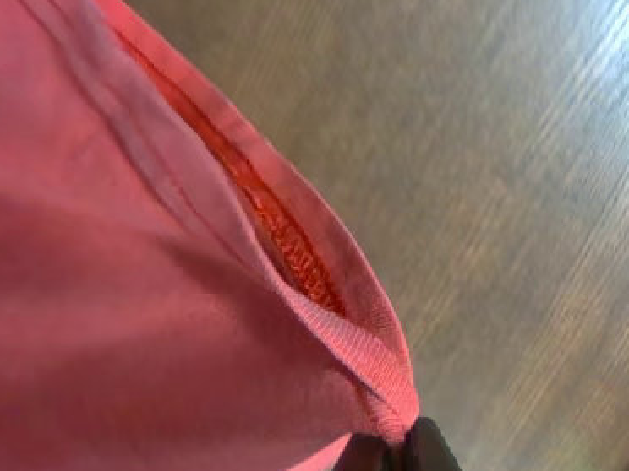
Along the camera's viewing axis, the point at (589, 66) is 18.3 centimetres out.
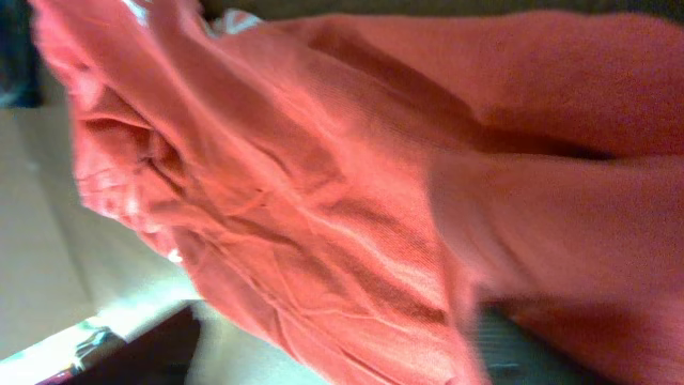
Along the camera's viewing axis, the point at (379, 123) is 11.9 centimetres out.
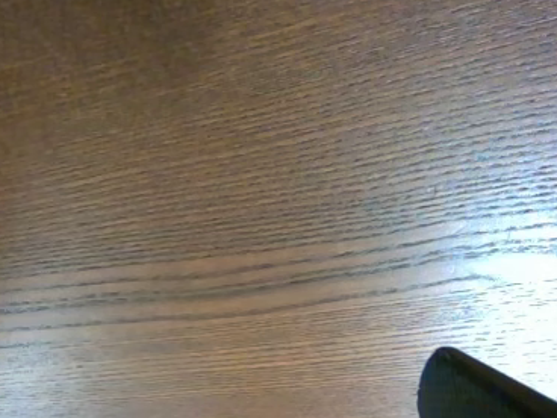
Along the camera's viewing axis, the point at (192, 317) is 20.3 centimetres out.
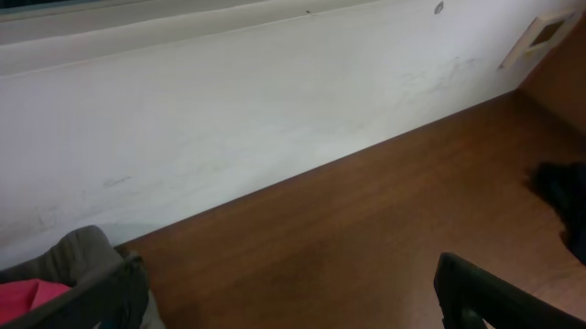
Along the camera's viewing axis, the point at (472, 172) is 70.2 centimetres out.
